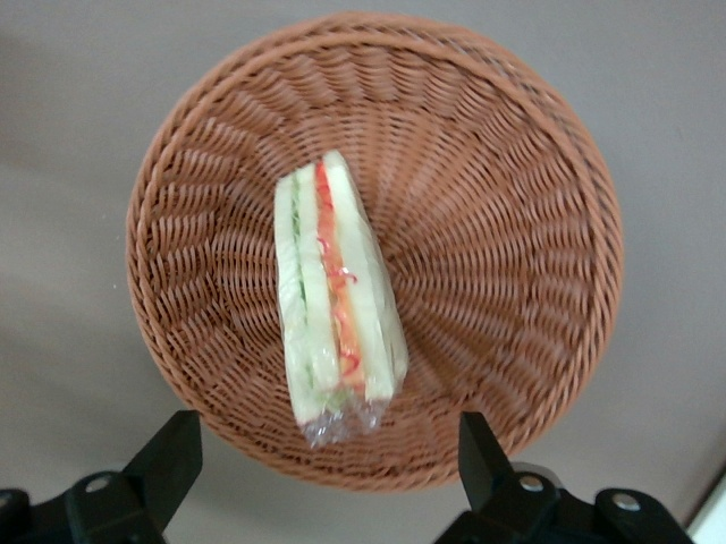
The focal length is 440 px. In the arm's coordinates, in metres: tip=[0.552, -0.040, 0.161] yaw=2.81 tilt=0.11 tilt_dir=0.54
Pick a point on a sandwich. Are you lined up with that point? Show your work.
Sandwich: at (337, 300)
Where the gripper would land: (344, 372)
Offset right in the picture ≈ -0.006 m
Offset up in the picture ≈ 0.027 m
Picture right, in the arm's axes = (cos(yaw), sin(yaw)) = (cos(2.81), sin(2.81)) = (-0.946, 0.326)
Picture up, in the arm's axes = (-sin(yaw), cos(yaw)) = (-0.326, -0.946)
Move = offset right × picture right + offset up × picture up = -0.006 × (-0.946, 0.326) + 0.027 × (-0.326, -0.946) = (-0.003, -0.027) m
New position = tip + move = (0.552, -0.040) + (-0.003, -0.027) = (0.549, -0.067) m
Length of the move = √((-0.003)² + (-0.027)²) = 0.027 m
Lined up (within 0.02 m)? 0.027 ≥ 0.02, so no
